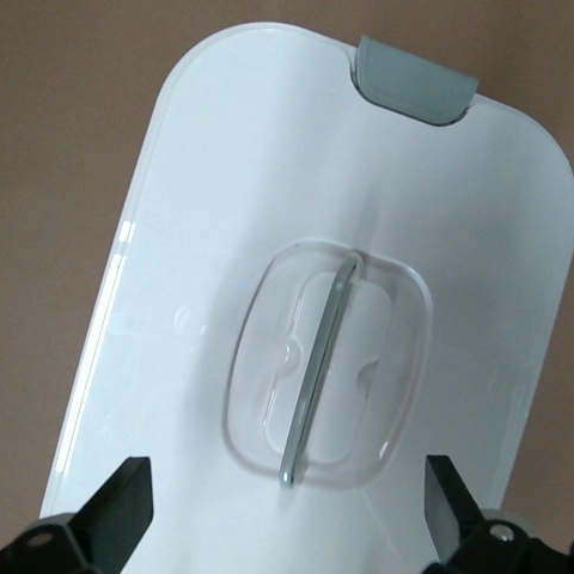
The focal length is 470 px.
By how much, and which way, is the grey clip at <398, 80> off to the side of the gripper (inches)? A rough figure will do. Right by 2 in.
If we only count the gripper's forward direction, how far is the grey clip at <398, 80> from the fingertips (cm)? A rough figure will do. 8 cm.
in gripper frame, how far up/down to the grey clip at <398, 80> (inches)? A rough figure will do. Up by 6 in.
